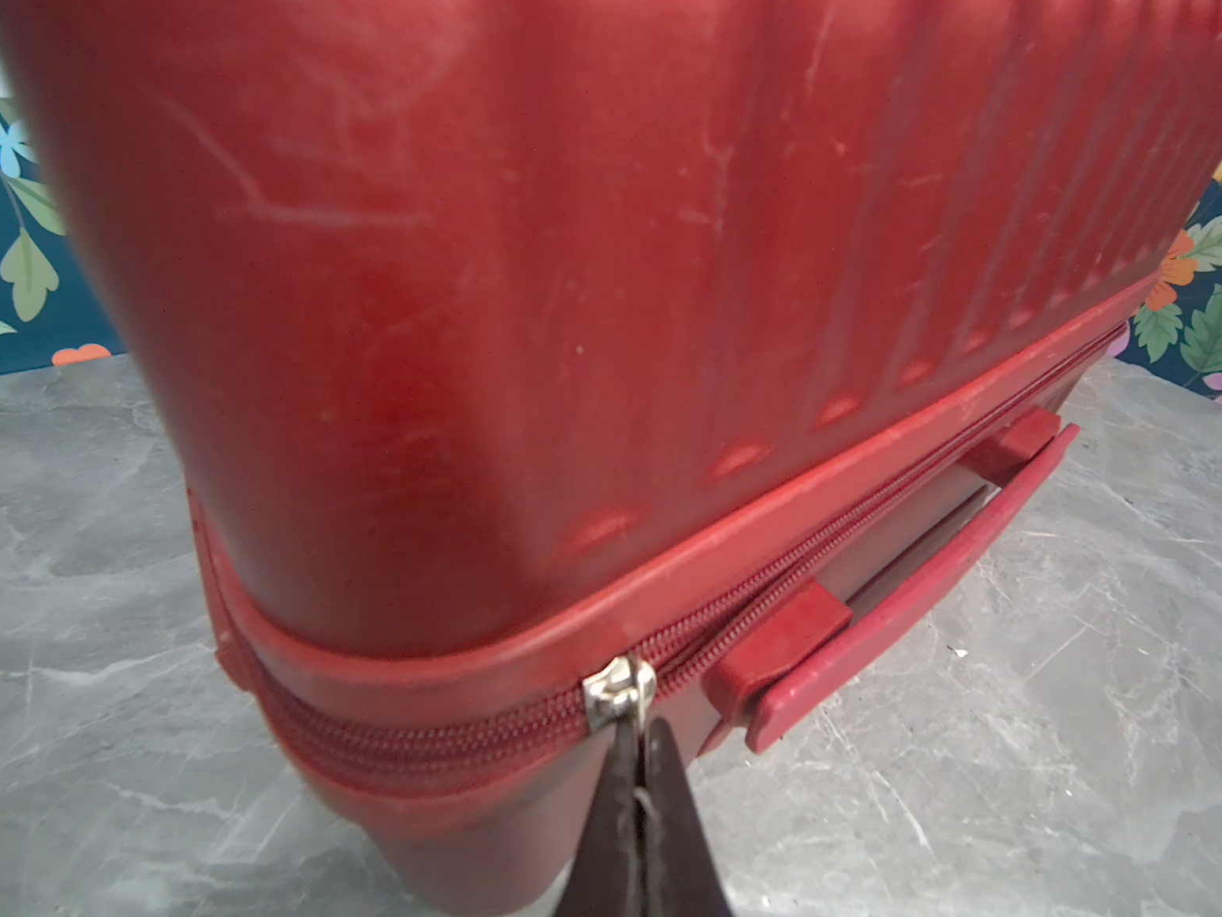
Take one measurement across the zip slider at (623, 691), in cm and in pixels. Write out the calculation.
True size ≈ 1.3 cm
Edges: (583, 693), (656, 690)
Apparent size = √((656 - 583)² + (693 - 690)²) = 73 px
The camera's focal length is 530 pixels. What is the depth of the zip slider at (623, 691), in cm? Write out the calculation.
Depth = focal length · true size / apparent size = 530 · 1.3 / 73 = 9.4 cm
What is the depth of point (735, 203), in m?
0.06
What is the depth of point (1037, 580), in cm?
30.2
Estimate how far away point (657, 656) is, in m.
0.10
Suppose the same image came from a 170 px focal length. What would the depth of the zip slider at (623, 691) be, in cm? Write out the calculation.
Depth = focal length · true size / apparent size = 170 · 1.3 / 73 = 3.0 cm
